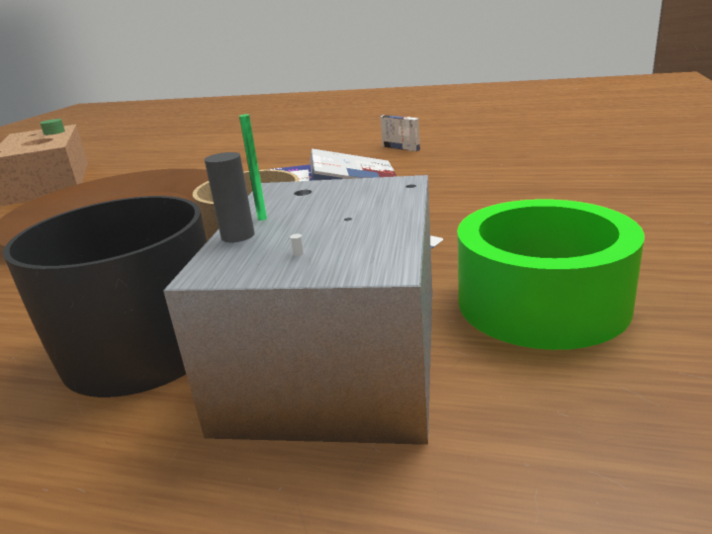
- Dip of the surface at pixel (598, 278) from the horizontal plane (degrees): 90°
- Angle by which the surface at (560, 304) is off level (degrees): 90°
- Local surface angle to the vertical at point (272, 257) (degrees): 90°
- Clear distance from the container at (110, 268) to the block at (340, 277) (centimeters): 2 centimetres
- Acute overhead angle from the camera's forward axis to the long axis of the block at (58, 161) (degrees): 17°
